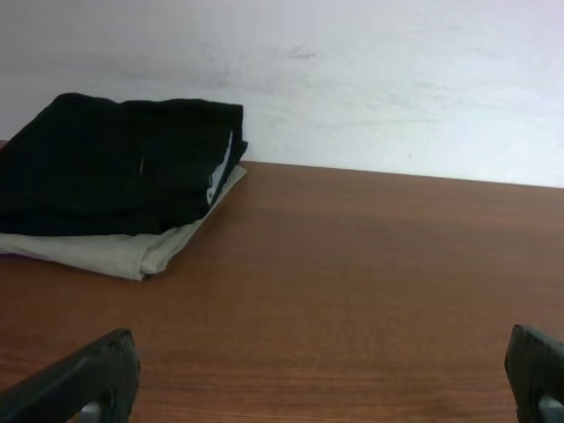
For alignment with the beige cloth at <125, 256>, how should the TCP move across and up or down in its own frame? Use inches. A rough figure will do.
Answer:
Go 7 inches to the left and 5 inches down.
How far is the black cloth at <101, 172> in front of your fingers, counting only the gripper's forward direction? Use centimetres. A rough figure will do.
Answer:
Around 34 centimetres forward.
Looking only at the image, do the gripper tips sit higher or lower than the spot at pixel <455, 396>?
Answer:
The gripper tips are higher in the image.
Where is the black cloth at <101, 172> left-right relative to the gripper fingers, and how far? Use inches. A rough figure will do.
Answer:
My estimate is 10 inches to the left.
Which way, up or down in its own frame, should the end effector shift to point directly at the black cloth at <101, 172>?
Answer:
Shift down.
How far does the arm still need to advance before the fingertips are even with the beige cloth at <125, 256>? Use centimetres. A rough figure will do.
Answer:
23 centimetres more.
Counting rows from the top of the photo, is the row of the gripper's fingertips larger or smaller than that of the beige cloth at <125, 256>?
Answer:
The row number is larger for the gripper's fingertips.
